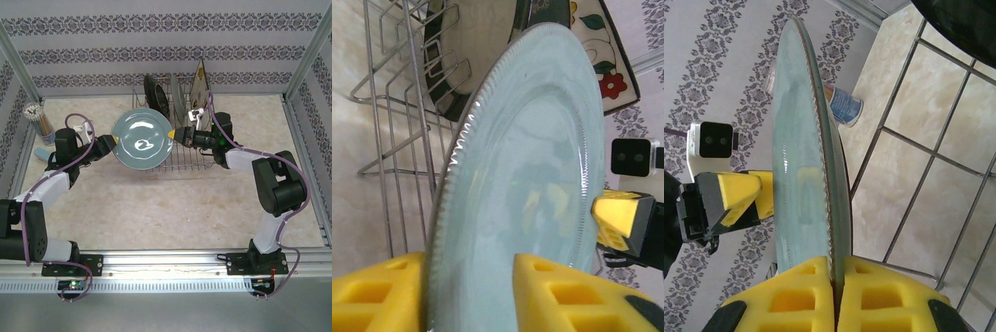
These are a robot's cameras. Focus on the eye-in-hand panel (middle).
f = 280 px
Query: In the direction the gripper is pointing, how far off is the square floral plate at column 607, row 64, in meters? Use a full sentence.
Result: Ignoring sideways offset, the square floral plate at column 607, row 64 is ahead of the fingertips along the gripper's axis by 0.339 m.
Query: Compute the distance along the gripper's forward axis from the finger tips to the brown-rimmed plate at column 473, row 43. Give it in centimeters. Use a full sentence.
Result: Along the gripper's pointing direction, the brown-rimmed plate at column 473, row 43 lies ahead of the fingertips by 27.8 cm.
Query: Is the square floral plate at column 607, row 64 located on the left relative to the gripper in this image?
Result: No.
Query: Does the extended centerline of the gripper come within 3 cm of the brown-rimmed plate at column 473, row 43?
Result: No.
